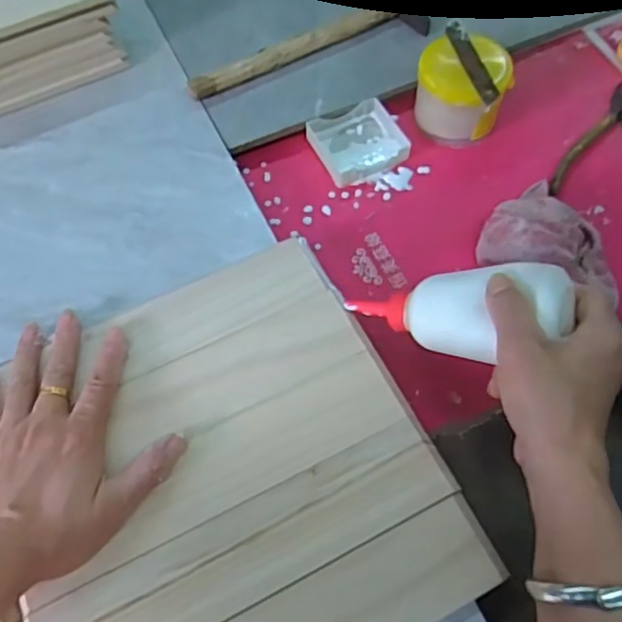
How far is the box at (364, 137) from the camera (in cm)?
56.6
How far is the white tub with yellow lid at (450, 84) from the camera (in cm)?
55.3
